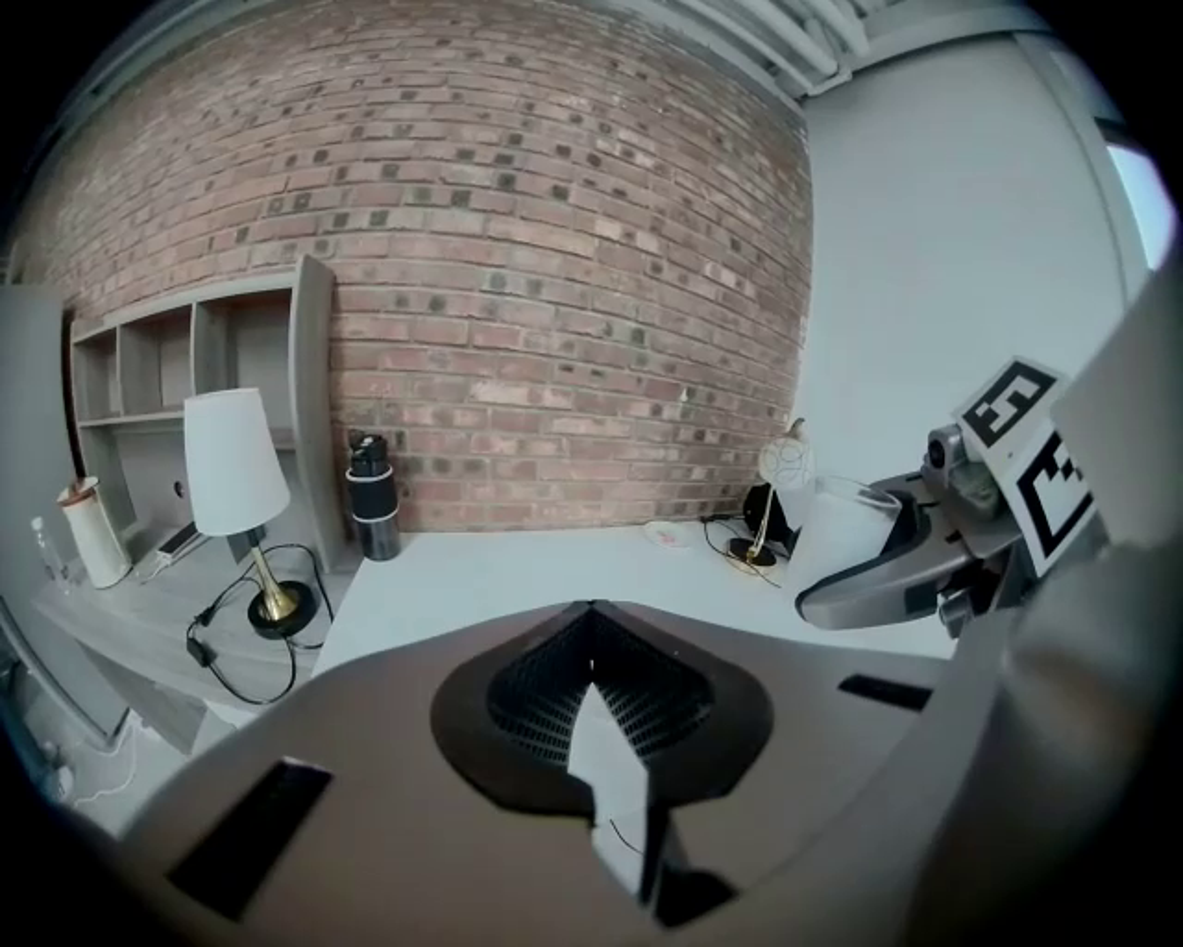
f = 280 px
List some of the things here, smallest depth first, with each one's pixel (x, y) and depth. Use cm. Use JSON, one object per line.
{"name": "black water bottle", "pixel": [372, 491], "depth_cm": 43.1}
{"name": "white table lamp", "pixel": [786, 463], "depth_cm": 52.3}

